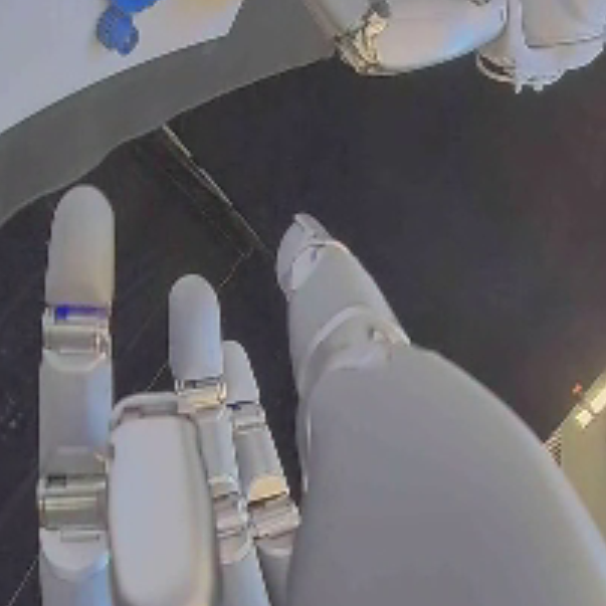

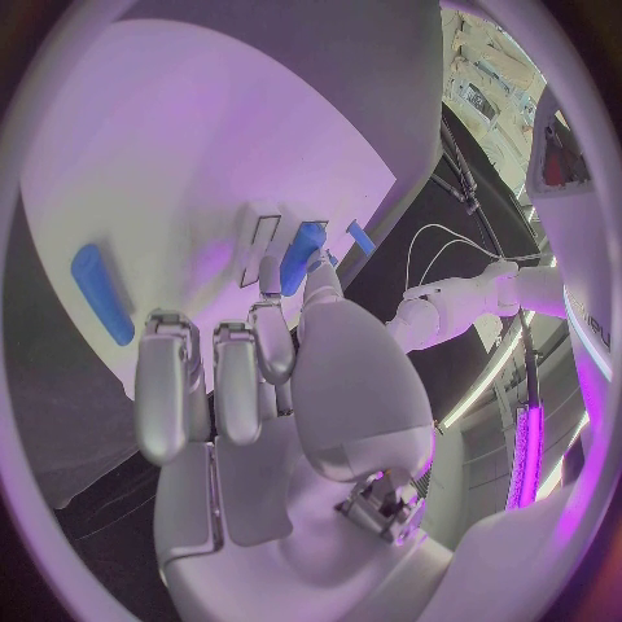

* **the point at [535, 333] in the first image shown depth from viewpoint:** 39in
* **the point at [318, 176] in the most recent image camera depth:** 5in
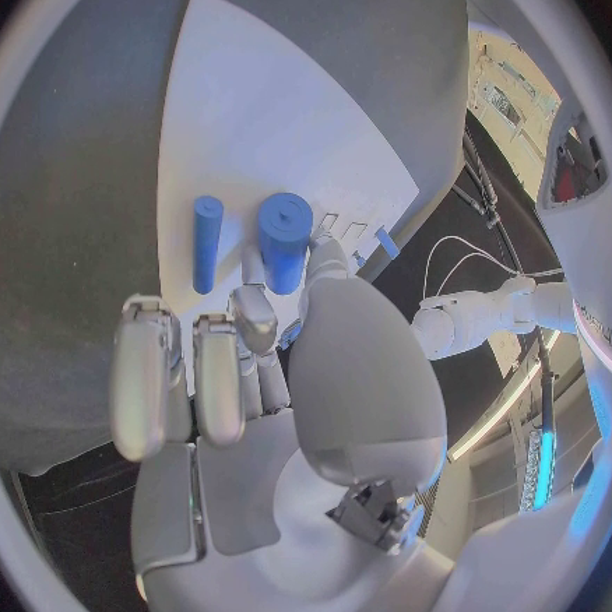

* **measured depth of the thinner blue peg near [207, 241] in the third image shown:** 3in
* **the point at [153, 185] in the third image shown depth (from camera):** 2in
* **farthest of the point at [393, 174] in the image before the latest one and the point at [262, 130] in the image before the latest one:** The point at [393, 174] in the image before the latest one
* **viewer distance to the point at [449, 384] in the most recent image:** 35in
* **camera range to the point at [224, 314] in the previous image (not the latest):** 6in
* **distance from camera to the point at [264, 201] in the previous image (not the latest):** 4in
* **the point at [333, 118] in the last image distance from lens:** 4in
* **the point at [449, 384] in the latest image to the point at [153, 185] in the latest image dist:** 50in
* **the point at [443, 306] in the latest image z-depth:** 14in
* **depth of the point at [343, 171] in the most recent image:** 5in
